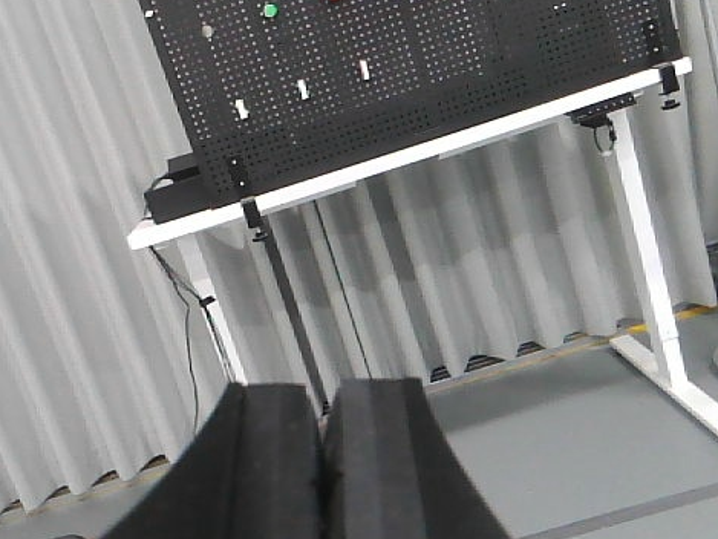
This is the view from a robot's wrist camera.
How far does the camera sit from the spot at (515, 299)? 2.37 m.
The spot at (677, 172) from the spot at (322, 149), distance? 1.26 m.
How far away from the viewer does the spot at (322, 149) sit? 1.49 m.
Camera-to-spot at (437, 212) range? 2.27 m.
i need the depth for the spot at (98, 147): 2.16 m.
